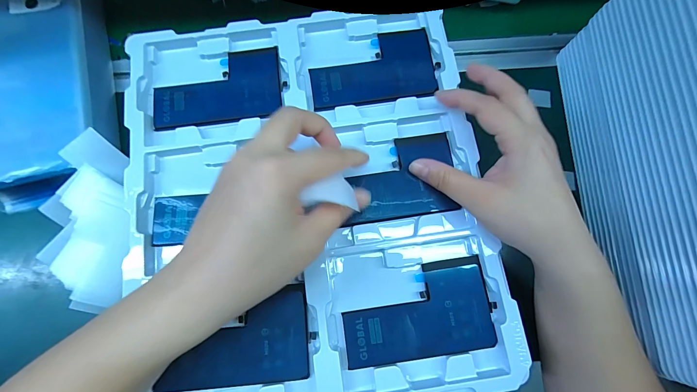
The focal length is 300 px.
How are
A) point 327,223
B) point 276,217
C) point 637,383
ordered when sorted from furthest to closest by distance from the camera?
point 637,383
point 327,223
point 276,217

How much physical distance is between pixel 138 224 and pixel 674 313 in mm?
408

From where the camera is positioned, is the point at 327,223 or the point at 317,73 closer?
the point at 327,223

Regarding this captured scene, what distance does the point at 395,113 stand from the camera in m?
0.258

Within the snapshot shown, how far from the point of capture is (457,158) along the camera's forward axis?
25.2 cm

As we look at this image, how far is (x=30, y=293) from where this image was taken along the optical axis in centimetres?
29.0

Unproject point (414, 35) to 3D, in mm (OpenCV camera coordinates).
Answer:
(60, -146, 276)

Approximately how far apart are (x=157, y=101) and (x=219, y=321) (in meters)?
0.203

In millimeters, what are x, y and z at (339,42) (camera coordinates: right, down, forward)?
(-8, -140, 278)

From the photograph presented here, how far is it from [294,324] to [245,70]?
0.712 feet

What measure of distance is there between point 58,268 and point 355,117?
29.7 cm

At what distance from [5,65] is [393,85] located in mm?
379

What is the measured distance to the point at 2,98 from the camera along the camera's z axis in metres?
0.286

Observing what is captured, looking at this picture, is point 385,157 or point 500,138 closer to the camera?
point 500,138

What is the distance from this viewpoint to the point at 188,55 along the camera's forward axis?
0.273 metres

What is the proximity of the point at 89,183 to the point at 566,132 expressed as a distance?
47.4cm

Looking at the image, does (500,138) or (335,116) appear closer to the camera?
(500,138)

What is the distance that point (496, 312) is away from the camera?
0.227m

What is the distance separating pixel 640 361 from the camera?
0.705 ft

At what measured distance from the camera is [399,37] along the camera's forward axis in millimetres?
277

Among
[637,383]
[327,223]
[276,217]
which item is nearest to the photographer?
[276,217]

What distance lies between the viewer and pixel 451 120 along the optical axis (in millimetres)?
253

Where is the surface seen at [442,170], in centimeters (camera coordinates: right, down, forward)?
(7.0, -1.9, 22.7)
